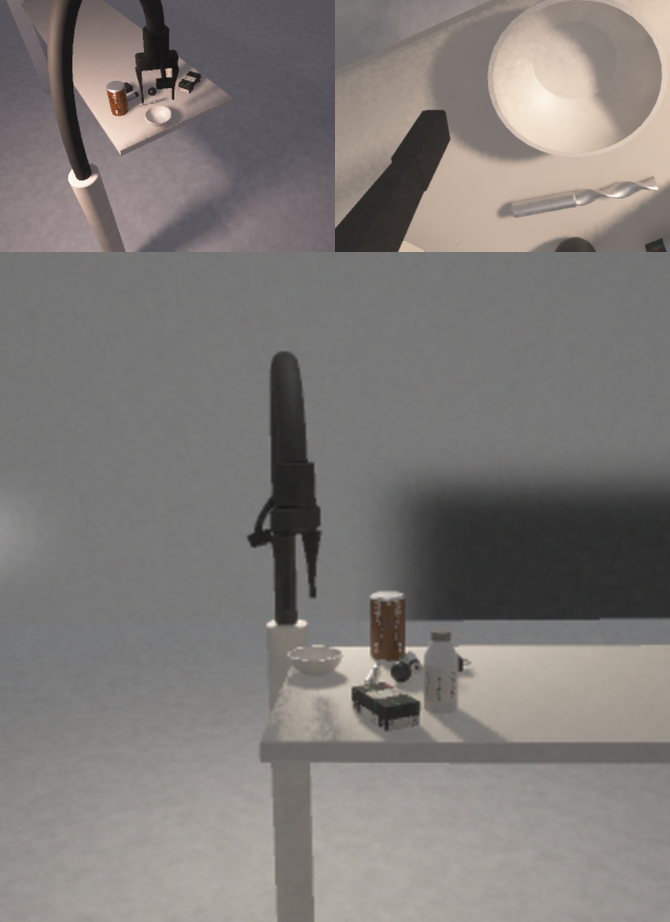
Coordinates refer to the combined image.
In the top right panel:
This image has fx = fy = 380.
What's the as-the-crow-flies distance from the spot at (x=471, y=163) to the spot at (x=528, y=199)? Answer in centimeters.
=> roughly 5.0 centimeters
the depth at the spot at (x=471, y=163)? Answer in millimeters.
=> roughly 286 millimeters
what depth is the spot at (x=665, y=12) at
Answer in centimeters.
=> roughly 21.1 centimeters
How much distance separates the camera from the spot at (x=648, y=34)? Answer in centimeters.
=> roughly 18.9 centimeters
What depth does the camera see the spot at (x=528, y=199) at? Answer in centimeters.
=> roughly 29.5 centimeters
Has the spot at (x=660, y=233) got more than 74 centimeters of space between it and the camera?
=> no
